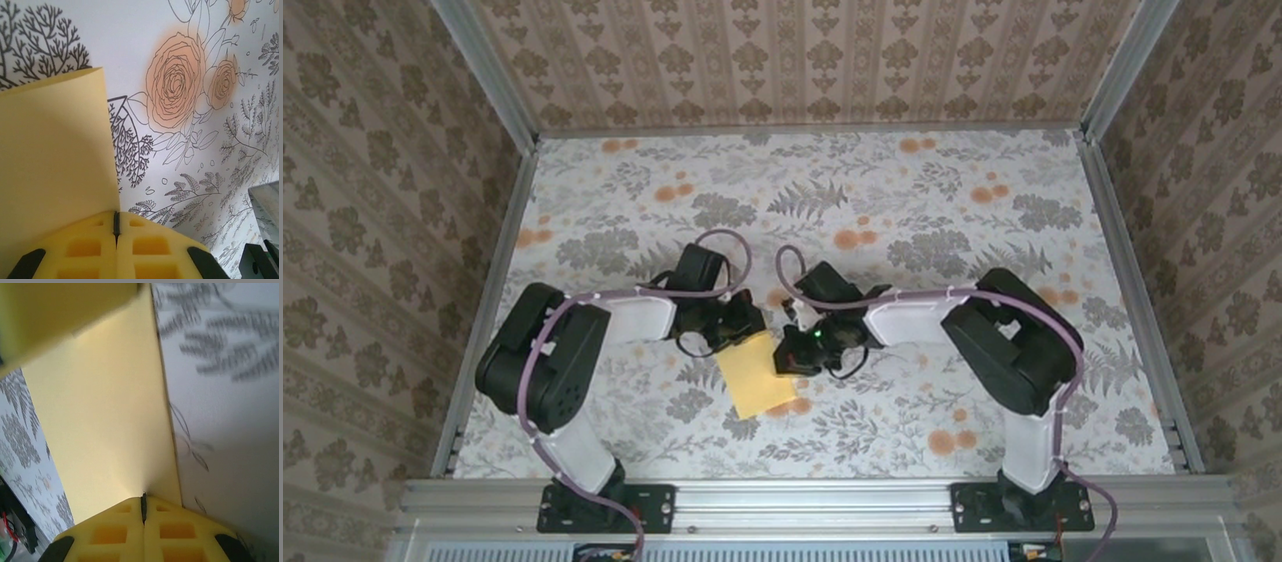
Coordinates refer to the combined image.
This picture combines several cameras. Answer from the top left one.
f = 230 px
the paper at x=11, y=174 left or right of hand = left
